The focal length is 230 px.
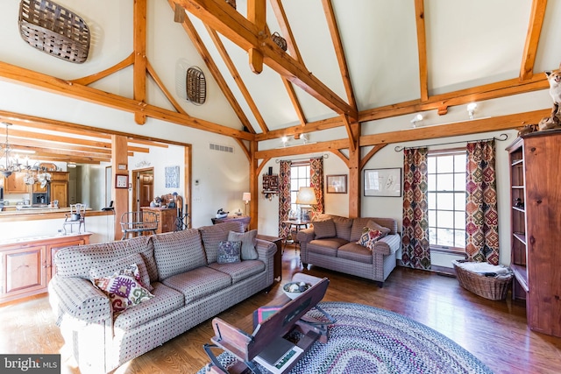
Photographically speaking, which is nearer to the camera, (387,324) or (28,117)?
(387,324)

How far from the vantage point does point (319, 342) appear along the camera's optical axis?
220cm

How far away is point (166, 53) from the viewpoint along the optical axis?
4691 mm

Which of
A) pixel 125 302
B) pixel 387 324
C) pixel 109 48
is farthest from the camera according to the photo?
pixel 109 48

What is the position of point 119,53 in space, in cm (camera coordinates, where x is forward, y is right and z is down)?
(398, -275, -228)

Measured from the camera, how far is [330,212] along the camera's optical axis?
5.40 metres

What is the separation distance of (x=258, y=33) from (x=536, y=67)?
3942 mm

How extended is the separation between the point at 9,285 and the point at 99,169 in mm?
7499

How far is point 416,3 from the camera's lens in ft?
10.1

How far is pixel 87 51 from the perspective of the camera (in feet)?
11.6

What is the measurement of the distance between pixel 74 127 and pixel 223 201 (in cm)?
321

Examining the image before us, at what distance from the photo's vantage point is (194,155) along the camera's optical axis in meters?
5.29

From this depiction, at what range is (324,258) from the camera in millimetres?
4012

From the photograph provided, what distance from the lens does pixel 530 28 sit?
115 inches

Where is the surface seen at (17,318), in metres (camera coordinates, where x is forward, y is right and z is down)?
(2.60, -2.94, 1.47)

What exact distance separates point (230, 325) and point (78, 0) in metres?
4.94

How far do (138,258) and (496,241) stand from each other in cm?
492

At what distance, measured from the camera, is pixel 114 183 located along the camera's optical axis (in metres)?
4.02

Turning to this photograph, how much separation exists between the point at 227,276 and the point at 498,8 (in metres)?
4.76

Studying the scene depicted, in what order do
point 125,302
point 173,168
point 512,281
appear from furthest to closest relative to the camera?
point 173,168 → point 512,281 → point 125,302

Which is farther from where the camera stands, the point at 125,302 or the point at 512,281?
the point at 512,281

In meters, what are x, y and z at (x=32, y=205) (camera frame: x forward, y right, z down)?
(6.77, -7.21, 0.54)

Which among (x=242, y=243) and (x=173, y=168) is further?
(x=173, y=168)
